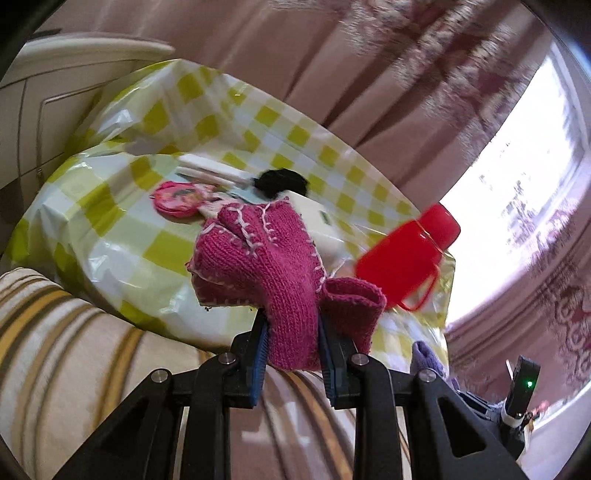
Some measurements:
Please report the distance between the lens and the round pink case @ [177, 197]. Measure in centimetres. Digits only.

27.4

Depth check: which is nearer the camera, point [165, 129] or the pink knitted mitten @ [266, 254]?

pink knitted mitten @ [266, 254]

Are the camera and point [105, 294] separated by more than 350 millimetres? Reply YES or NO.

NO

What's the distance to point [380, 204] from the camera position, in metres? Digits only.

0.721

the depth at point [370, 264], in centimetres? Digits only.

42.9

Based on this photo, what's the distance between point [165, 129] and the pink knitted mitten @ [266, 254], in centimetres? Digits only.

37.7

